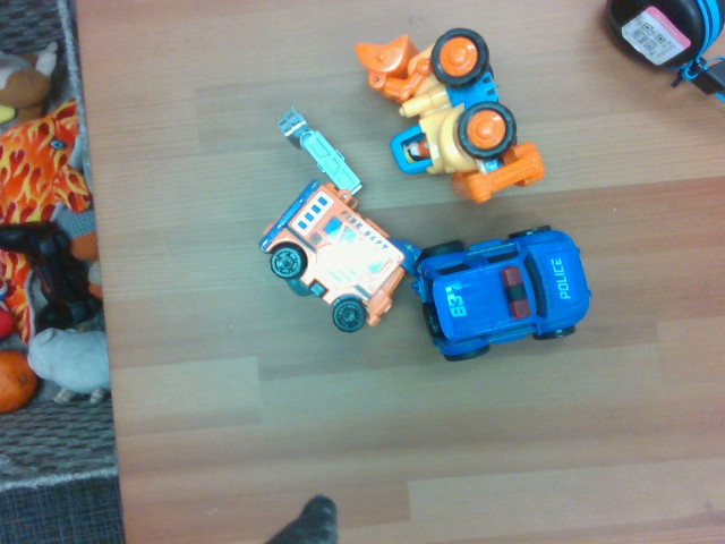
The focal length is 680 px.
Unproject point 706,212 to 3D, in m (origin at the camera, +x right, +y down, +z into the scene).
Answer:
(0.213, -0.033, 0.431)

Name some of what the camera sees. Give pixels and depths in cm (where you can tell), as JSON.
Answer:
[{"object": "orange fire truck", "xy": [341, 256], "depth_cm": 39.9}, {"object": "orange tractor", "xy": [459, 102], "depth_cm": 39.1}, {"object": "blue police car", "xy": [504, 291], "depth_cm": 38.8}, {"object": "basket", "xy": [45, 476]}]

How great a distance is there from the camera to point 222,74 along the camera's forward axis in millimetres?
432

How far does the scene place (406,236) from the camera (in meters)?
0.432

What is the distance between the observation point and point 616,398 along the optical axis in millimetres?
432

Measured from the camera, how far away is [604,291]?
432 millimetres

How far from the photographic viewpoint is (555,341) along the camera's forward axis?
433 mm

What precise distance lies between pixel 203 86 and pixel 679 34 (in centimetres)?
28.0

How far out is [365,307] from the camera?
1.295 feet

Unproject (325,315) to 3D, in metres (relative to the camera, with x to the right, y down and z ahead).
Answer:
(-0.024, 0.032, 0.433)

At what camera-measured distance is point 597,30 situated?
1.416ft

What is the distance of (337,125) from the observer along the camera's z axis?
432mm

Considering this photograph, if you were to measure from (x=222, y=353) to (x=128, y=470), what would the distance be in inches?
3.67

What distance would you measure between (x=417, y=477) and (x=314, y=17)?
0.967 ft

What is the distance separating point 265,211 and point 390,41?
13.2 cm
